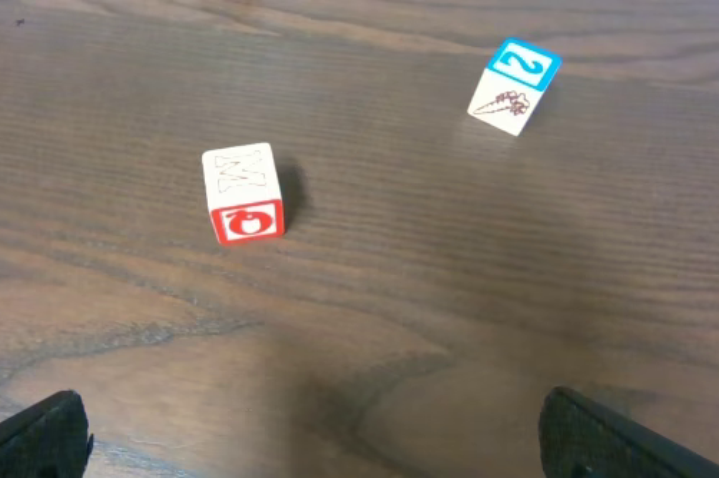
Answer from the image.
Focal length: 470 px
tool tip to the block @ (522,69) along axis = 168 millimeters
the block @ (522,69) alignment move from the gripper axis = Right 103 millimeters, then up 61 millimeters
